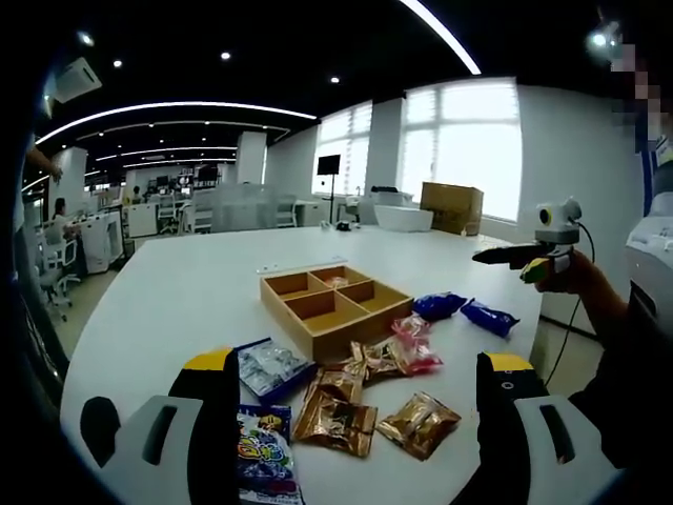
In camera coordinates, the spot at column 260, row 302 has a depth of 40.0 centimeters.
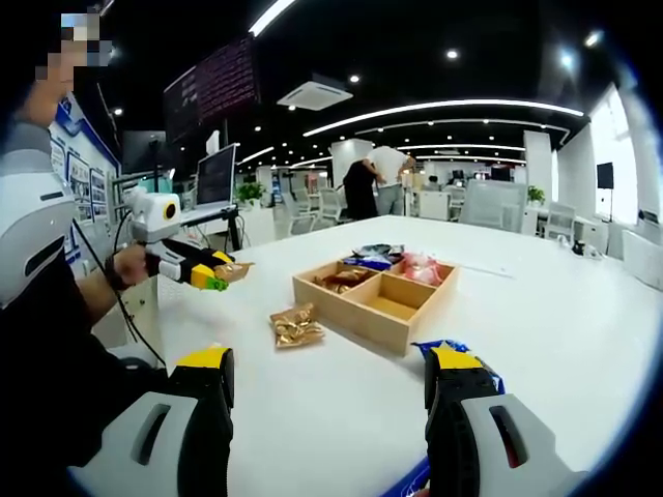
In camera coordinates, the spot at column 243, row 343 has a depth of 25.7 centimeters.
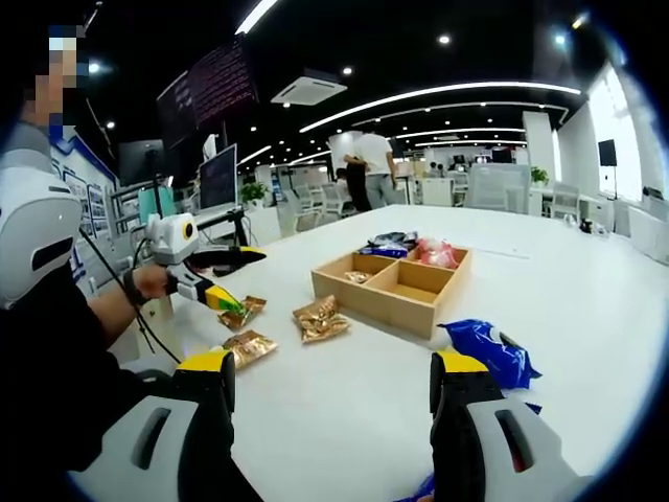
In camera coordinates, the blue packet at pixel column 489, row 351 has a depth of 14.9 centimeters.
